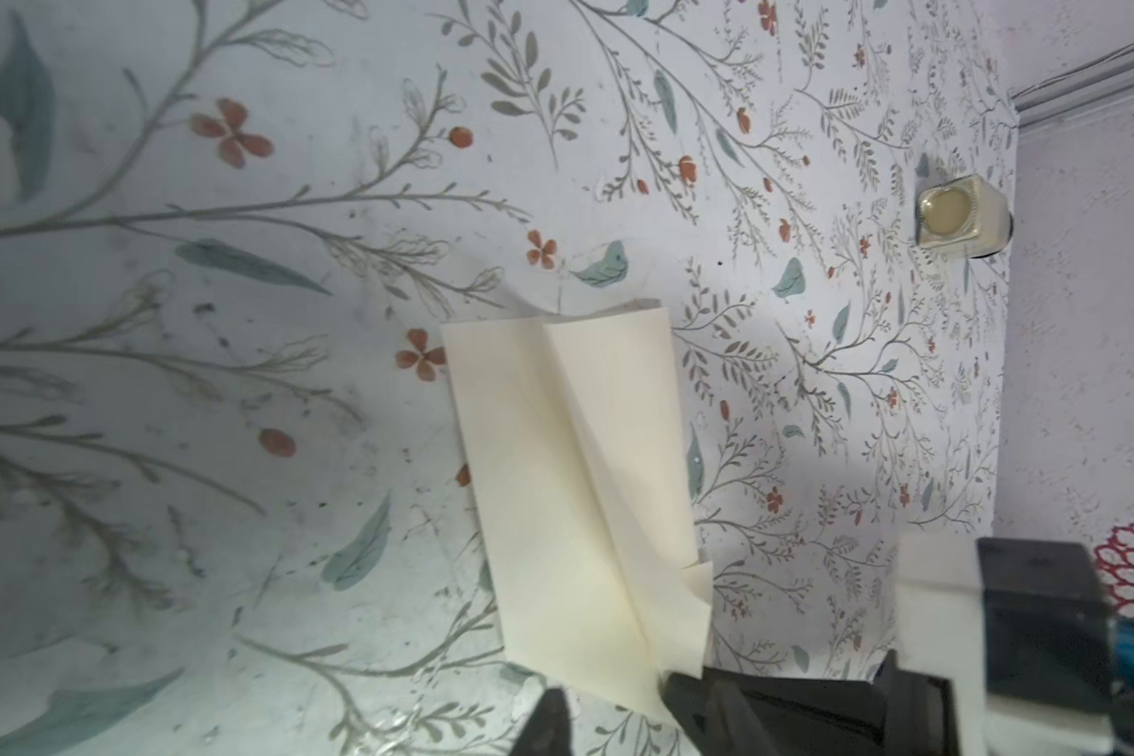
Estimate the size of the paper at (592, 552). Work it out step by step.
Real size ≈ 14.2 cm
Endpoints: (554, 322), (618, 703)
Apparent size = √((618 − 554)² + (703 − 322)²) = 386 px
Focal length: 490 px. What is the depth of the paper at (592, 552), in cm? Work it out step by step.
Depth = focal length × real size ÷ apparent size = 490 × 14.2 ÷ 386 = 18.0 cm
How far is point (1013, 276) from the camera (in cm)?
62.6
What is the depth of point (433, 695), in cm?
15.0
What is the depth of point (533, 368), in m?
0.168
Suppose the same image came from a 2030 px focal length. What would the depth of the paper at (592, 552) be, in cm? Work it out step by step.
Depth = focal length × real size ÷ apparent size = 2030 × 14.2 ÷ 386 = 74.7 cm
